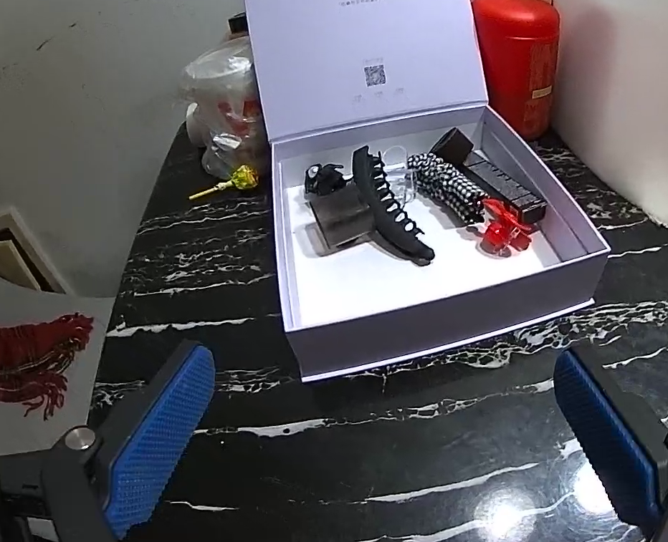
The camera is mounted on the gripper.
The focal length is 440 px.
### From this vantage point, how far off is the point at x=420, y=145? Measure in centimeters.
I'd say 43.0 centimeters.

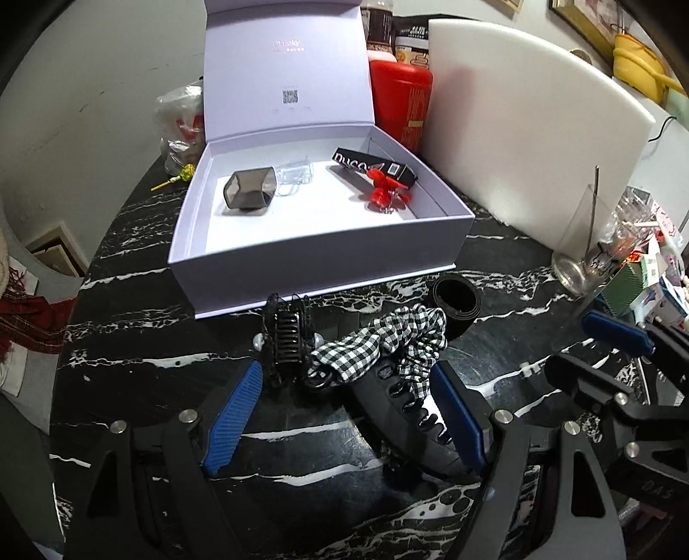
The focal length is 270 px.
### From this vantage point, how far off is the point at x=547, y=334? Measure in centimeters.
I'd say 18.8 centimeters.

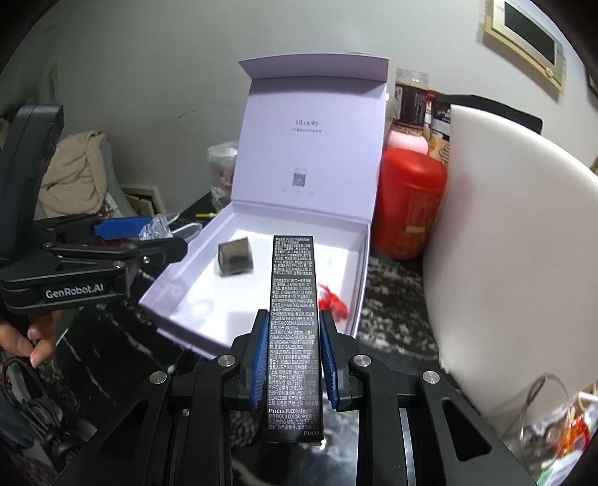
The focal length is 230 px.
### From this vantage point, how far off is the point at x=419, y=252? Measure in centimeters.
I'd say 32.5 centimeters.

